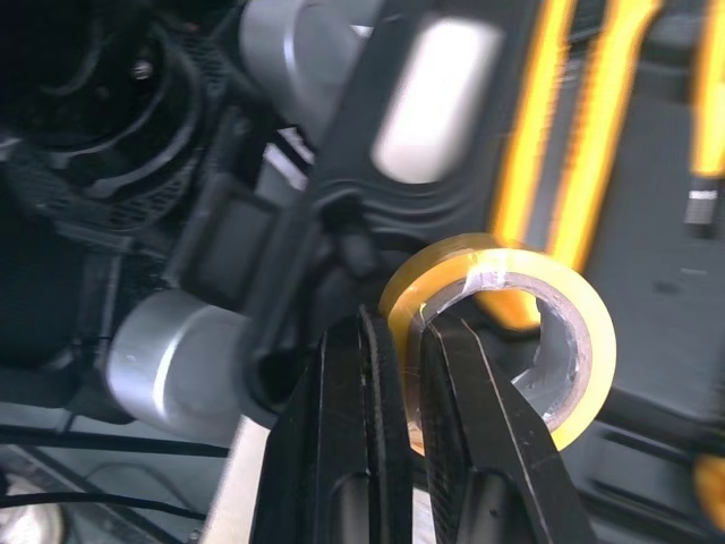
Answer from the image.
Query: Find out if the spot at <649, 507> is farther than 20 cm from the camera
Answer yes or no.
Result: No
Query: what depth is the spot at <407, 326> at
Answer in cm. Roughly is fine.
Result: 9 cm
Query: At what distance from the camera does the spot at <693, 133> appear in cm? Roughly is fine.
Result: 13 cm
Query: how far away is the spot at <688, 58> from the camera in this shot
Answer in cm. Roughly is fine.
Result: 14 cm
